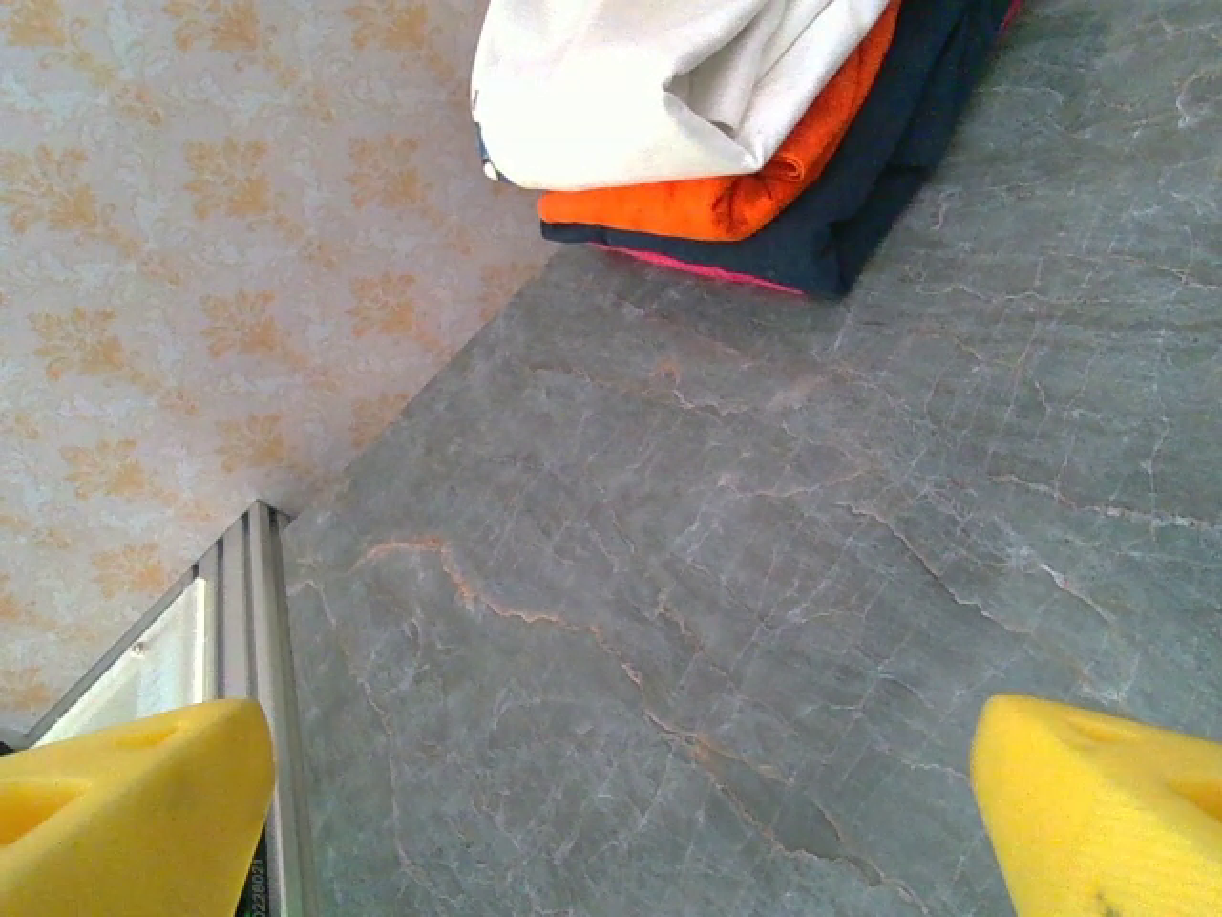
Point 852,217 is 27 millimetres above the counter.
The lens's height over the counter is 233 millimetres.
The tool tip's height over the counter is 155 millimetres.
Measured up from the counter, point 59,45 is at 254 millimetres.
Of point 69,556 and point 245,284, point 245,284 is higher.
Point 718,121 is 96 millimetres above the counter.
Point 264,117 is 166 millimetres above the counter.
